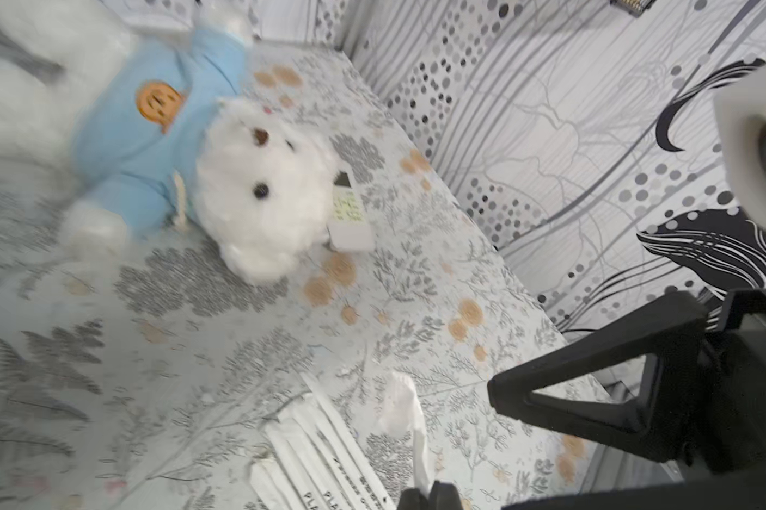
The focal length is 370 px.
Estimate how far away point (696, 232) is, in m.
0.48
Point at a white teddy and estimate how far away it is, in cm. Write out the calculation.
Location: (142, 118)
Edges: (82, 253), (139, 37)
Size in the image = sqrt((139 - 82)^2 + (253 - 37)^2) = 223 px
Physical size ≈ 16.3 cm
Depth = focal length * physical size / size in the image = 370 * 16.3 / 223 = 27.0 cm
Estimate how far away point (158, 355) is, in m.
0.28
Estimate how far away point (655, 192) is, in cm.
48.9
